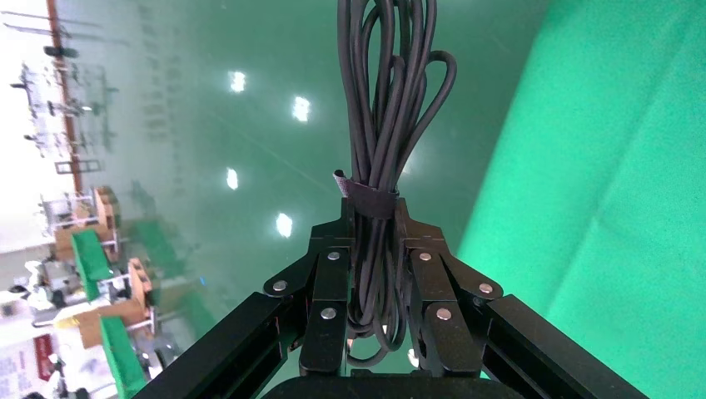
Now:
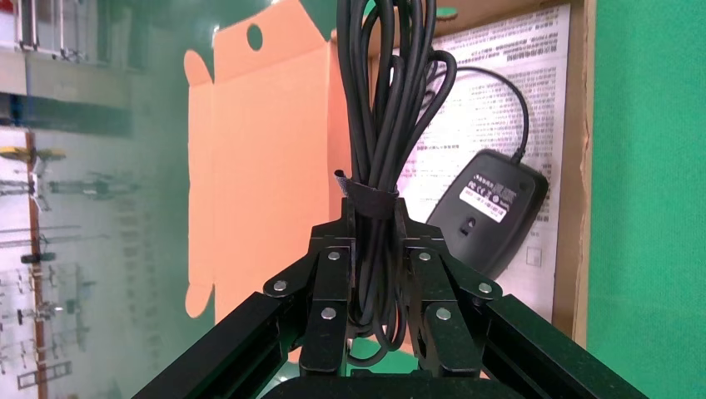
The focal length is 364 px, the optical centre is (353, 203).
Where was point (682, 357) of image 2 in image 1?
out of view
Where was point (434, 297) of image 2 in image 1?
on the gripper
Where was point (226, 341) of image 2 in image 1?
on the gripper
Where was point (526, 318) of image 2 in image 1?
on the gripper
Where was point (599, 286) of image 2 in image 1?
out of view
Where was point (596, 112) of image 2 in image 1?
out of view
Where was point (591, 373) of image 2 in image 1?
on the gripper
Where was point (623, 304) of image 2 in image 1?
out of view
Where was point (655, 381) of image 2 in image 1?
out of view
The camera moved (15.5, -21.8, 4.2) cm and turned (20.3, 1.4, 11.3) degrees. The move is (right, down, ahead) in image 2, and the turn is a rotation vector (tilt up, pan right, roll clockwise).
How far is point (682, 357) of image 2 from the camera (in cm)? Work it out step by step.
Same point in image 1: out of view, so can't triangulate
Estimated depth ≈ 19.1 cm
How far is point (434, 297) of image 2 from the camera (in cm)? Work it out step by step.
Same point in image 1: it moves with the camera, so can't triangulate
Estimated depth ≈ 10.1 cm
